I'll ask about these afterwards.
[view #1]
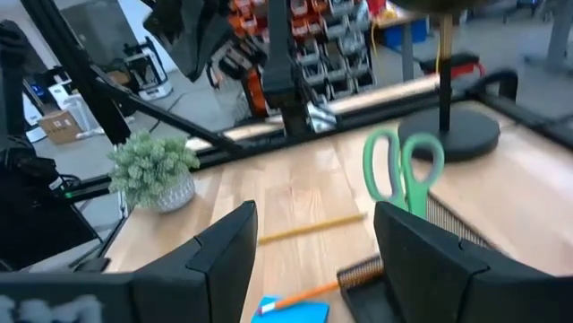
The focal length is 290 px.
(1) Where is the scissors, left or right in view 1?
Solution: right
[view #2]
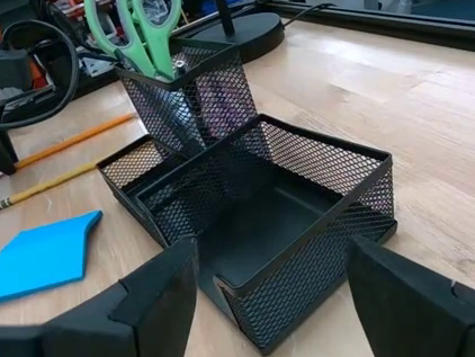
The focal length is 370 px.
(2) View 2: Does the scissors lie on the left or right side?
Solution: left
